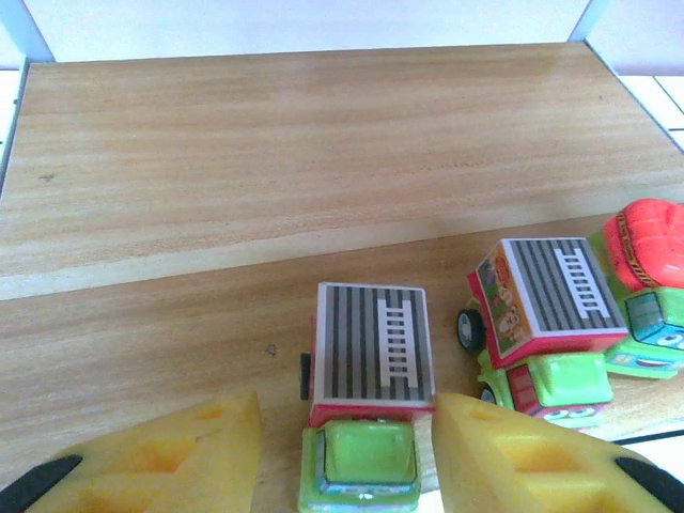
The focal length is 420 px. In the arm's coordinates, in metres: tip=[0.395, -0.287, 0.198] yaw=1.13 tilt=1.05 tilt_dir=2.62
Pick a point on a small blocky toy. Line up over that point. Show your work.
Small blocky toy: at (367, 371)
Spot straight below the gripper: (346, 412)
Gap right in the picture ≈ 0.003 m
Gap up in the picture ≈ 0.008 m
Picture right, in the arm's axes = (cos(yaw), sin(yaw)) = (cos(1.13), sin(1.13)) = (0.427, 0.904)
Picture up, in the arm's axes = (-sin(yaw), cos(yaw)) = (-0.904, 0.427)
Move = gap right * picture right + gap up * picture up = 0.003 * (0.427, 0.904) + 0.008 * (-0.904, 0.427) = (-0.006, 0.006) m
Target = tip + move = (0.395, -0.287) + (-0.006, 0.006) = (0.389, -0.281) m
Distance to move = sqrt((-0.006)^2 + 0.006^2) = 0.008 m
Lined up before moving (within 0.02 m)? 0.008 < 0.02, so yes
